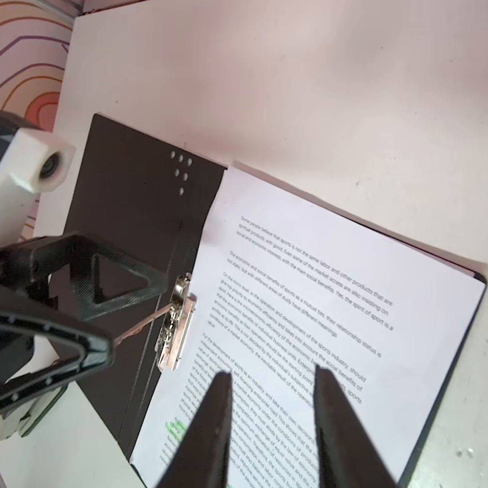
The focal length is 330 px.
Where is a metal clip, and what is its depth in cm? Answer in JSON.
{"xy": [172, 334], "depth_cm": 32.7}
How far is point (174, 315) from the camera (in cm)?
32.8
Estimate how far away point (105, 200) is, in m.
0.427
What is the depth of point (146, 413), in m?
0.340
